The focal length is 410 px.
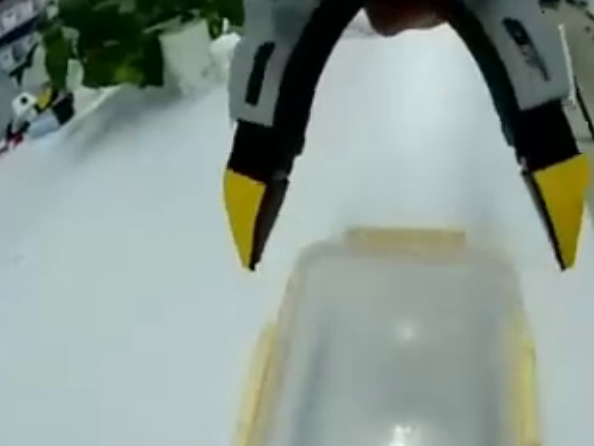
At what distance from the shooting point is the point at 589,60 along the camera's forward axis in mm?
2453

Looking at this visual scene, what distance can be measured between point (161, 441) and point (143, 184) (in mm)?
299

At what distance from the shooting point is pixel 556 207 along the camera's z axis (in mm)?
132

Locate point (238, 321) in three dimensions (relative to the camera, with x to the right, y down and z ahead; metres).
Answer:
(-0.042, 0.065, 0.275)

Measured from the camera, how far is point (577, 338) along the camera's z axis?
20.5 centimetres

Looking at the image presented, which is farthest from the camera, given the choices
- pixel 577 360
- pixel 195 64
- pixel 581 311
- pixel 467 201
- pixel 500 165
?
pixel 195 64

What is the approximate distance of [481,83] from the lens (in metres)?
0.484

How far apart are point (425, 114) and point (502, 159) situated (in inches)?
4.45

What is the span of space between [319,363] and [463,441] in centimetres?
9.7

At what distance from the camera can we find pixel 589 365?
7.48 inches

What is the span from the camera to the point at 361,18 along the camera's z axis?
0.689 m

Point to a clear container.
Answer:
[384, 423]

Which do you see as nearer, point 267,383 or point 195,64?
point 267,383

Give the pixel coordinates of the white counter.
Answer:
(41,365)

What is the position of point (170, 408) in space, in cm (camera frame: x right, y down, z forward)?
(-8.7, 11.2, 23.7)

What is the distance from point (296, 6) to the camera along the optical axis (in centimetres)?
14.6

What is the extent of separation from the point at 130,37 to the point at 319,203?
0.421 meters

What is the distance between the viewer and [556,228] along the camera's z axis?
13.5cm

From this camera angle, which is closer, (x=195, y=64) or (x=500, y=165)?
(x=500, y=165)
